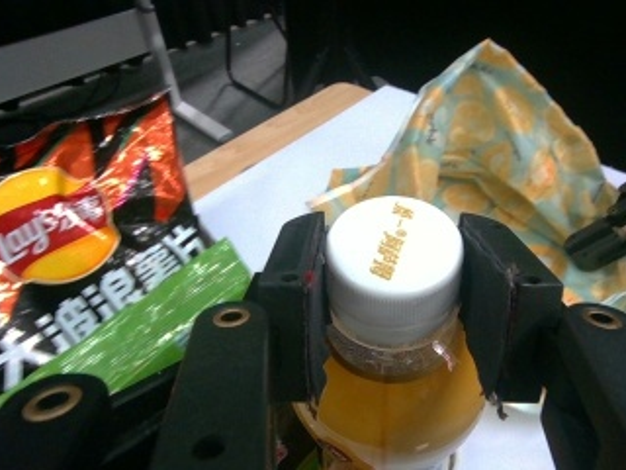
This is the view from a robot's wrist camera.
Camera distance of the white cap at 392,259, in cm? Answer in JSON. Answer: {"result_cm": 9}
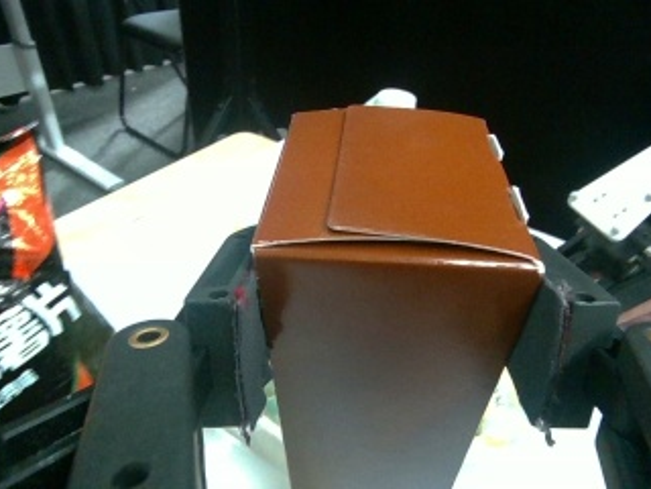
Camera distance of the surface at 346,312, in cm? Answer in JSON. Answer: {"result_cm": 9}
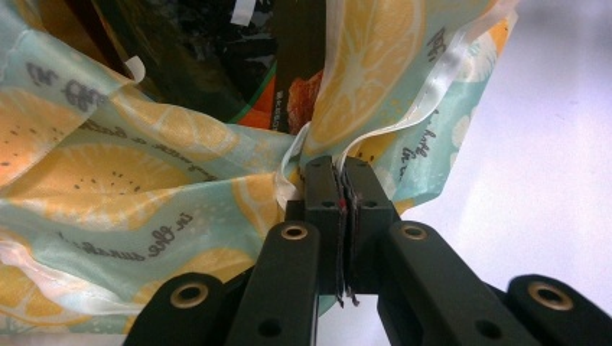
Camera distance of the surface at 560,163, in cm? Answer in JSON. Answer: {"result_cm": 17}
